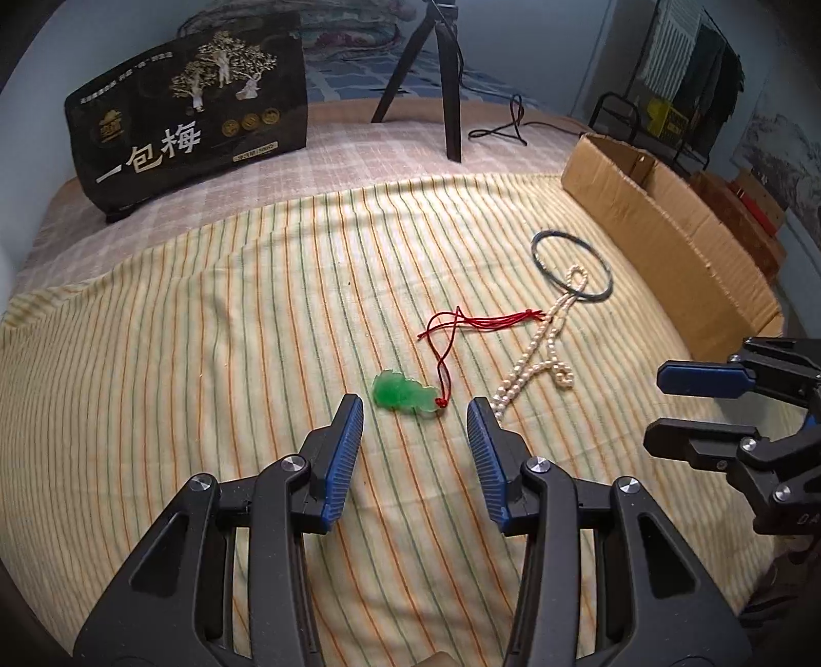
Operator: how long is the green pendant
a) 12 cm b) 6 cm c) 25 cm d) 3 cm
Robot: d)
Operator: Distance between the cardboard box seen at x=662, y=221 and the tripod seen at x=446, y=65 please
a) 24 cm b) 10 cm c) 38 cm d) 16 cm
Robot: a)
Operator: how far between the green pendant seen at x=404, y=394 and the black printed bag seen at x=190, y=116
a) 84 cm b) 29 cm c) 49 cm
Robot: b)
Operator: I'm wondering whether the green pendant is less wide than 3 cm.
a) No b) Yes
Robot: b)
Operator: What distance separates the green pendant from the camera?
a) 7 cm b) 14 cm
Robot: b)
